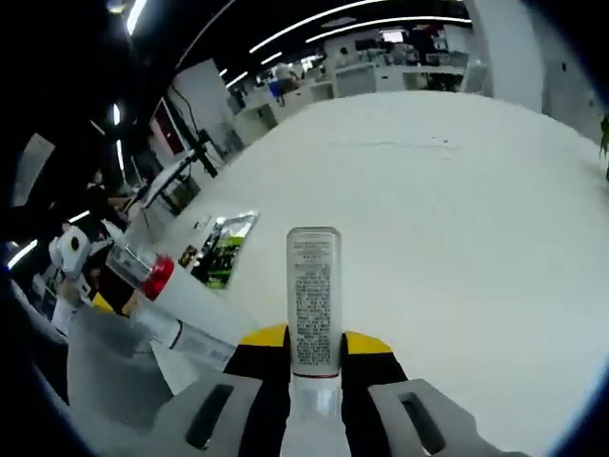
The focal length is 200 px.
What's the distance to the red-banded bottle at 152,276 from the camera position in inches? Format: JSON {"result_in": 4.2}
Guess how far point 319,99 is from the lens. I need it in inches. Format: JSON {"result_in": 83.9}
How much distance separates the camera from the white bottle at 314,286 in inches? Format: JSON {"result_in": 3.9}
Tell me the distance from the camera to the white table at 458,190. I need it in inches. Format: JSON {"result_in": 8.8}
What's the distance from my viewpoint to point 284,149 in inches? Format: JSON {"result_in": 21.5}
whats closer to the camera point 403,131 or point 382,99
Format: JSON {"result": "point 403,131"}
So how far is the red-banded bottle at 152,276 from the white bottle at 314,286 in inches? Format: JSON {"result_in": 4.6}
